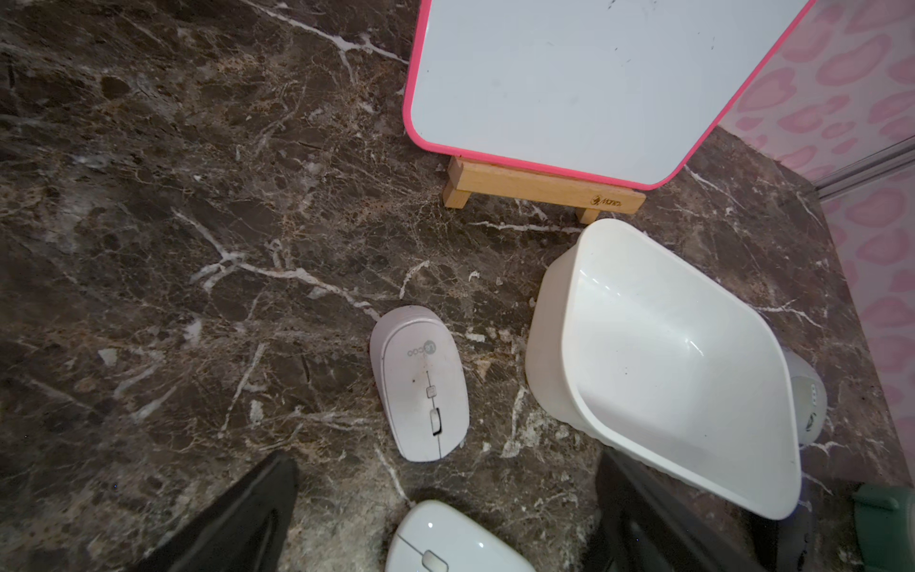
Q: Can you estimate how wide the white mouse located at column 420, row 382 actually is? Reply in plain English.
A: It's about 5.8 centimeters across.
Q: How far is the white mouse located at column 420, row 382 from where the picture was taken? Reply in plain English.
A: Estimated at 20.6 centimeters.
